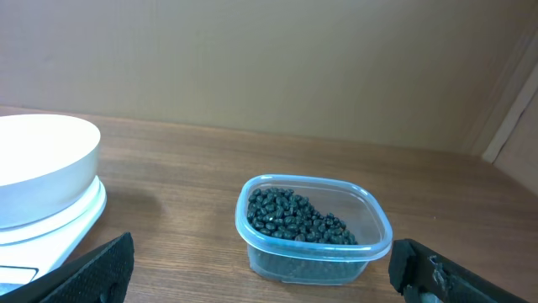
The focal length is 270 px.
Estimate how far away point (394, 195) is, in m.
0.46
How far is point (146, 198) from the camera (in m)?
0.39
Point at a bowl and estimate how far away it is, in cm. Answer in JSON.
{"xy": [290, 261], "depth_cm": 26.1}
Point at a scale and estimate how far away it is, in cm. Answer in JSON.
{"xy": [38, 243], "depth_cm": 27.0}
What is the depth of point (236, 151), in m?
0.54
